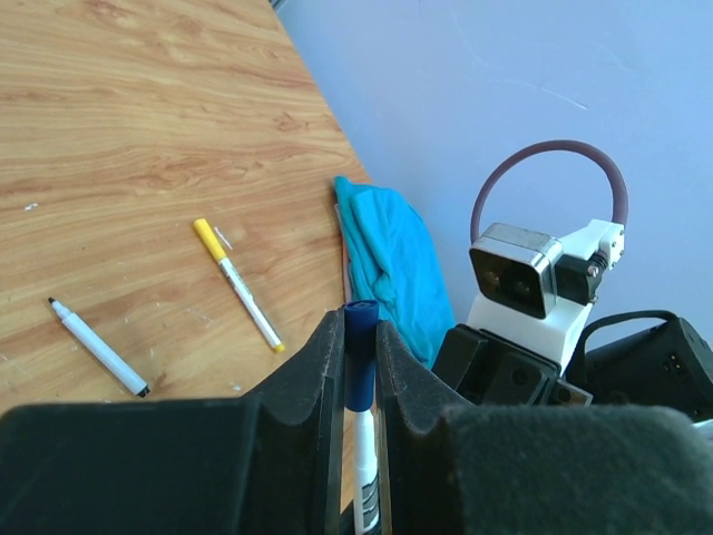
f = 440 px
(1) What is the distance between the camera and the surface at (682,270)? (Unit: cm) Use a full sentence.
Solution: The range from the camera to the surface at (682,270) is 63.0 cm.
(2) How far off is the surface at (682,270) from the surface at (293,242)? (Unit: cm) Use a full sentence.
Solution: In the real scene, the surface at (293,242) and the surface at (682,270) are separated by 56.4 cm, point to point.
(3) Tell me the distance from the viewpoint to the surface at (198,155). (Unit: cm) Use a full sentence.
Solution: The estimated depth of the surface at (198,155) from the camera is 44.2 cm.
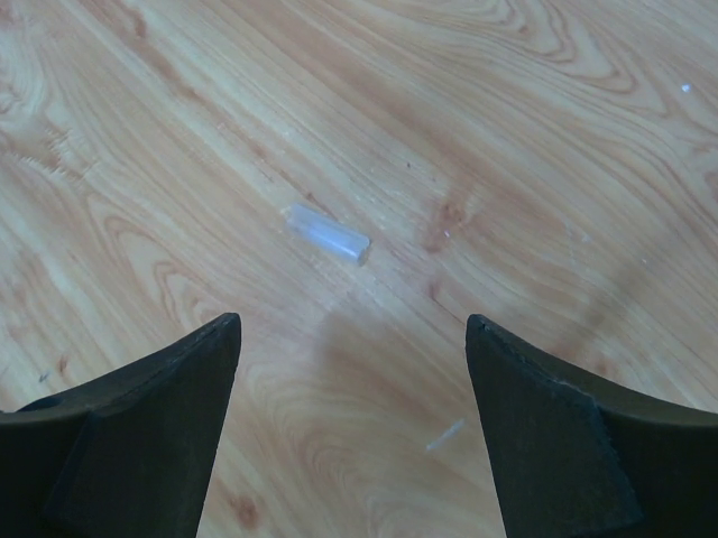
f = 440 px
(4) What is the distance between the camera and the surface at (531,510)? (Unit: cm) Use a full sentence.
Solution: The range from the camera to the surface at (531,510) is 9.6 cm.
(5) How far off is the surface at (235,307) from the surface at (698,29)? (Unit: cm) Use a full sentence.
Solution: In the real scene, the surface at (698,29) and the surface at (235,307) are separated by 24.7 cm, point to point.
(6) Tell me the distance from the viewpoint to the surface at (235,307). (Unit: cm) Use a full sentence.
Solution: The estimated depth of the surface at (235,307) from the camera is 22.3 cm.
